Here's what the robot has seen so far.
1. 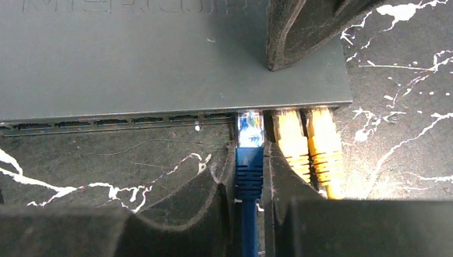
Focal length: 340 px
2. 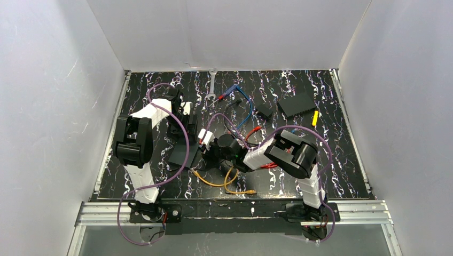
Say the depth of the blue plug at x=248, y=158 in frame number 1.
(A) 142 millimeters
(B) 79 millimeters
(A)
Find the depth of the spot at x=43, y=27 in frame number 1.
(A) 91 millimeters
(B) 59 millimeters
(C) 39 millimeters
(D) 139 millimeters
(D)
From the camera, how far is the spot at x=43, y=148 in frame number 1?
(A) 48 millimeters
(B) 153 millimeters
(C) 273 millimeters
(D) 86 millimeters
(B)
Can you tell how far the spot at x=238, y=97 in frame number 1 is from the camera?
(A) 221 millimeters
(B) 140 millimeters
(B)
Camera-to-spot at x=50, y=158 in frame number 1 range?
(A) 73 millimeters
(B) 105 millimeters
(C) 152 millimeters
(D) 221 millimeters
(C)
